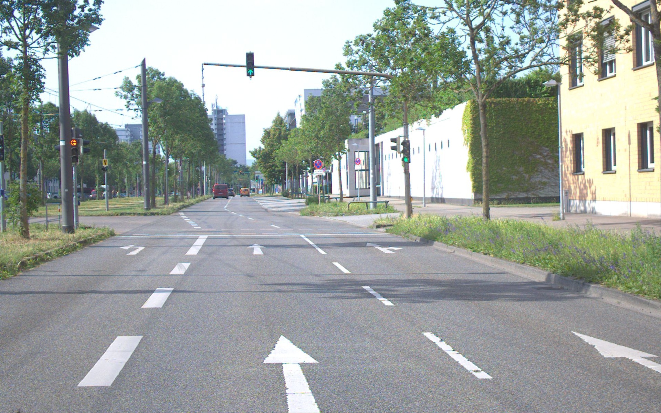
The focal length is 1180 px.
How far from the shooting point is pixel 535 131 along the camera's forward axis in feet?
213

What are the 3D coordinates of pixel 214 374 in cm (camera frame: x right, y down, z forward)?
(-90, 135, 931)

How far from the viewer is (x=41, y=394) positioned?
854 cm

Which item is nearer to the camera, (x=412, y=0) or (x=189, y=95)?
(x=412, y=0)

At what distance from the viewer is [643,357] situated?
10.1 metres

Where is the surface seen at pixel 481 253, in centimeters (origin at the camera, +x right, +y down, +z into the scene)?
(328, 108, 2532)

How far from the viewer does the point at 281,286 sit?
1734 cm

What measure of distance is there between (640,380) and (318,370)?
2510 mm

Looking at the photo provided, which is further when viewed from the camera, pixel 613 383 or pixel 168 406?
pixel 613 383

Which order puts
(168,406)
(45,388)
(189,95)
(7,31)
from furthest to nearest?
(189,95), (7,31), (45,388), (168,406)

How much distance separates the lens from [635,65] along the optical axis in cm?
3906

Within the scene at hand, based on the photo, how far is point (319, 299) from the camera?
1540 cm

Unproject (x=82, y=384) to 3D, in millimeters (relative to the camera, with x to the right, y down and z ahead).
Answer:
(-1848, 1363, 8875)

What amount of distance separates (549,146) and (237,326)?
5431 cm

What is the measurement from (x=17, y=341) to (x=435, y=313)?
15.7 feet

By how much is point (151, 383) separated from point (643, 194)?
106ft

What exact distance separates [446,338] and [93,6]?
2167 cm

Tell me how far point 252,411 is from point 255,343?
131 inches

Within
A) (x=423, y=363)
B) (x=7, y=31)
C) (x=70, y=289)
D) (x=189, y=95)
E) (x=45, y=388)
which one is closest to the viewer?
(x=45, y=388)

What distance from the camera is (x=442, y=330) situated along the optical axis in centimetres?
1211

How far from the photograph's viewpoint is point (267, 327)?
1236 centimetres

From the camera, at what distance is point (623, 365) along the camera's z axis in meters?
9.77
